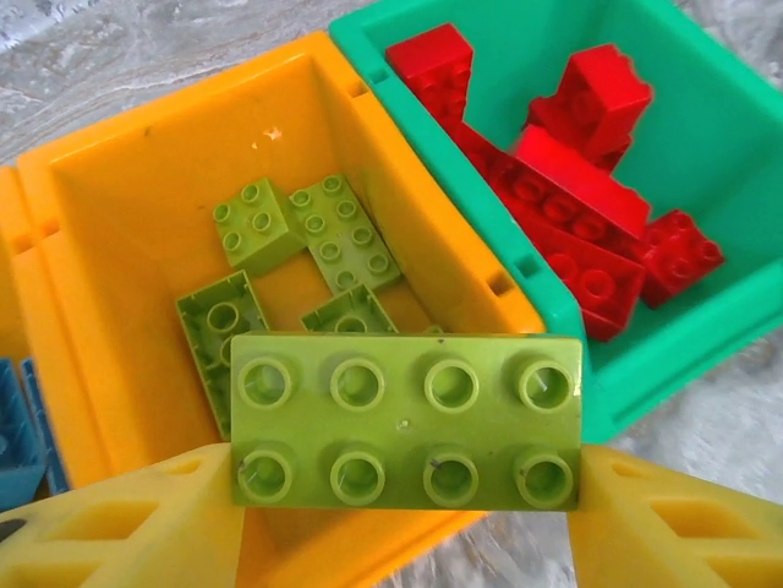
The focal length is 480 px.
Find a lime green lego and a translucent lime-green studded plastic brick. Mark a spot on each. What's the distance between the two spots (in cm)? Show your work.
Lime green lego: at (259, 229), depth ≈ 20.6 cm
Translucent lime-green studded plastic brick: at (368, 422), depth ≈ 8.4 cm
Offset in the image plane ≈ 7.4 cm
Depth offset = 20.6 - 8.4 = 12.2 cm
Distance = √(offset in the image plane² + depth offset²) = √(7.4² + 12.2²) = 14.3 cm
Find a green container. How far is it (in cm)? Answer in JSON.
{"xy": [705, 156], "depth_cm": 19.2}
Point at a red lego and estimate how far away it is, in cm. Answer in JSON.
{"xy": [433, 61], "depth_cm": 18.9}
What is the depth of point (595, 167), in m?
0.198
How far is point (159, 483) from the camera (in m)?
0.074
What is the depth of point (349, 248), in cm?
22.1
